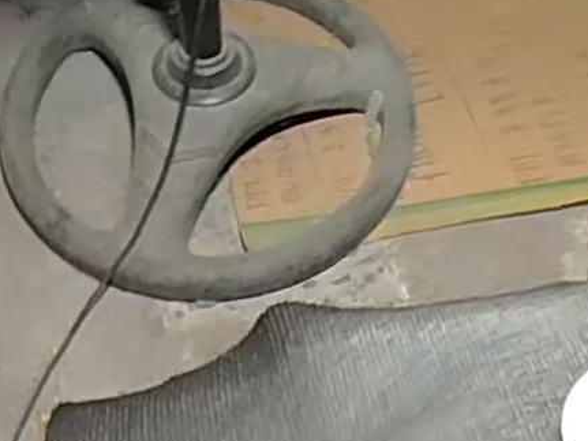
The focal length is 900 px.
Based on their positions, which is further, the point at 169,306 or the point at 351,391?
the point at 169,306

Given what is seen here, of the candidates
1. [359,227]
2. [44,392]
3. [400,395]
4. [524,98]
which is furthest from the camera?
[524,98]

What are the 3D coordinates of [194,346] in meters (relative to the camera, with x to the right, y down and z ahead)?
(-0.088, 0.111, 0.795)

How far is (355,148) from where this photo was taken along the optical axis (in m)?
0.920

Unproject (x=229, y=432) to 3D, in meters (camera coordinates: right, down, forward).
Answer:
(-0.039, 0.129, 0.548)

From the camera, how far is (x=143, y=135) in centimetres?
83.6

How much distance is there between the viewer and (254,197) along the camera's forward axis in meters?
0.883

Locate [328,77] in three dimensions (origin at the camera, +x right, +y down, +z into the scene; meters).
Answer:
(0.033, -0.140, 0.881)

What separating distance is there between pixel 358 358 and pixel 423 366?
41mm

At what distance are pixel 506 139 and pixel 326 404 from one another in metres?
0.456

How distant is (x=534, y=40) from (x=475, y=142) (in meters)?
0.166

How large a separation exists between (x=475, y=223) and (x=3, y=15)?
57.8 centimetres

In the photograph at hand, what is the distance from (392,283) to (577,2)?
426 millimetres

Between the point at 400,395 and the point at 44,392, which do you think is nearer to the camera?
the point at 400,395

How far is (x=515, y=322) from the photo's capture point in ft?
1.957

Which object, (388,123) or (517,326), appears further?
(388,123)

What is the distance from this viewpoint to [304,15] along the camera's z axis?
1.006m

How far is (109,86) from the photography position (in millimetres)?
952

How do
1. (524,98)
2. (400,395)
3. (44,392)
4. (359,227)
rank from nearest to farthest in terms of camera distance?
(400,395)
(44,392)
(359,227)
(524,98)

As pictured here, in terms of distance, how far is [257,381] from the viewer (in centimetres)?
57.3

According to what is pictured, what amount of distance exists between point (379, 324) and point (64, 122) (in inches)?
18.69

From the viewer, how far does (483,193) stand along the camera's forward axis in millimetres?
877

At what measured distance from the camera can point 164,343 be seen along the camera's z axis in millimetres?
795
